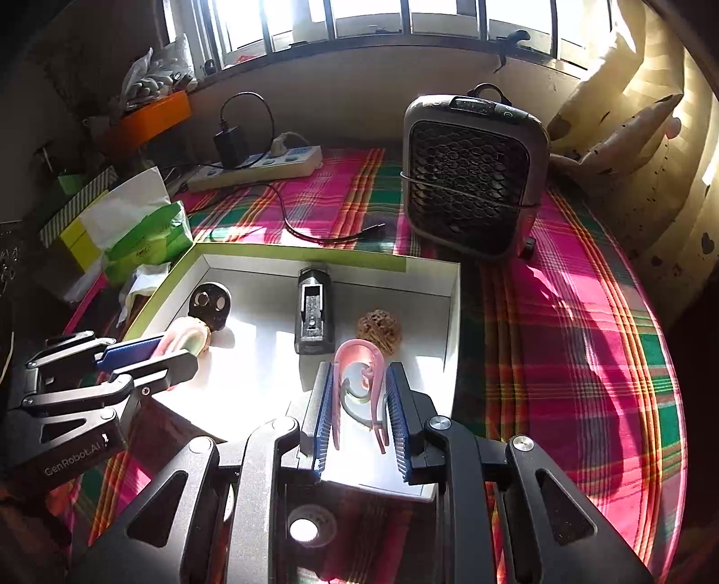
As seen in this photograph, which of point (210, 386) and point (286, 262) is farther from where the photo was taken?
point (286, 262)

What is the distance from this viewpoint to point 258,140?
0.502 m

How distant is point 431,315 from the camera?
193 millimetres

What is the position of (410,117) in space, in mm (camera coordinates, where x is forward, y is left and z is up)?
(174, -40, 139)

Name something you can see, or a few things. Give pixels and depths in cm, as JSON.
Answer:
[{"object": "small grey fan", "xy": [472, 174], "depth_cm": 17.3}]

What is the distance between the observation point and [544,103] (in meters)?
0.314

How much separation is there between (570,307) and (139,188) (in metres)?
0.482

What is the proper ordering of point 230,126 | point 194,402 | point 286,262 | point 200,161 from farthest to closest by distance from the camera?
point 200,161 → point 230,126 → point 286,262 → point 194,402

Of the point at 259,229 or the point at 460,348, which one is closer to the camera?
the point at 460,348

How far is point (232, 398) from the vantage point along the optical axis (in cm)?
16.7

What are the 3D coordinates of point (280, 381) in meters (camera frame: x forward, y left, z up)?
(0.173, 0.051, -0.053)

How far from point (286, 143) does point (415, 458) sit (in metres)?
0.483

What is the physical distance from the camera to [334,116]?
0.445 meters

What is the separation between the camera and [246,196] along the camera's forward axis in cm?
36.1

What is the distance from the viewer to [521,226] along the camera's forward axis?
6.91 inches

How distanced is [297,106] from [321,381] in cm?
54.7

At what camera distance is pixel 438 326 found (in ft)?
0.612

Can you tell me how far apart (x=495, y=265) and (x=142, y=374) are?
10.58 inches
